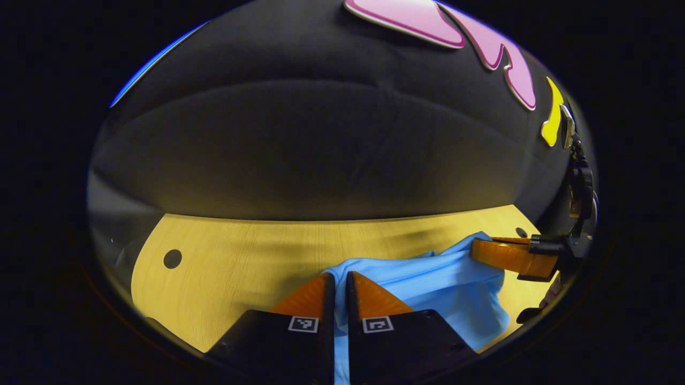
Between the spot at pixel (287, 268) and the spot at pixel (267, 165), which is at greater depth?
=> spot at pixel (287, 268)
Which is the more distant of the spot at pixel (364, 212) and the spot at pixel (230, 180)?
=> spot at pixel (364, 212)
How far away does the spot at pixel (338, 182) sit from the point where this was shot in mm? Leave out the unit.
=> 204
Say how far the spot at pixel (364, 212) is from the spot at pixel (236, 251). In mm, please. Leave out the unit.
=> 231
